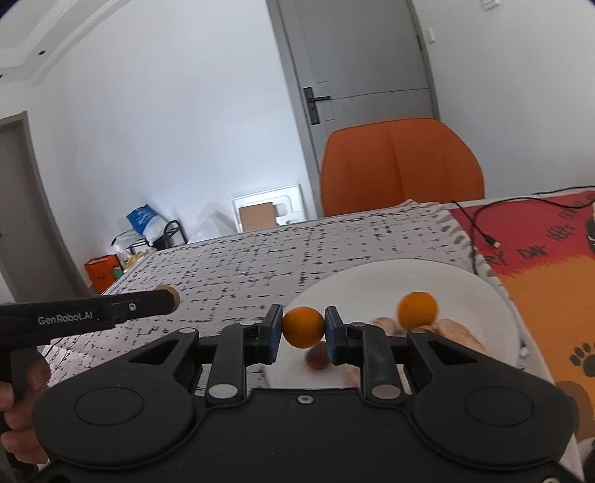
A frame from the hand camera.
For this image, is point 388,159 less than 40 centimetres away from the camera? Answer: nope
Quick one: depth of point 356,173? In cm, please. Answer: 71.6 centimetres
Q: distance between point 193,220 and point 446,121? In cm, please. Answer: 182.6 centimetres
